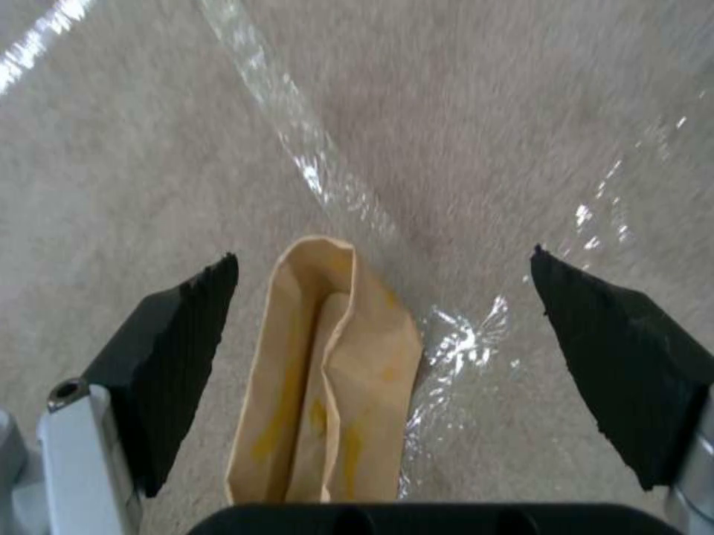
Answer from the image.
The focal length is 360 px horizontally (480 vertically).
Q1. Say whether the brown paper bag is located less than 26 inches from the camera that shot this. Return JSON.
A1. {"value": true}

Q2. In terms of depth, which comes first from the camera: the spot at pixel (318, 336) or the spot at pixel (180, 65)? Return JSON.
A2. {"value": "spot at pixel (318, 336)"}

Q3. Find the distance between the spot at pixel (465, 36) and the camera. Measure in inches. Return JSON.
A3. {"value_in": 16}

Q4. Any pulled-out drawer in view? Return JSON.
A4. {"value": false}

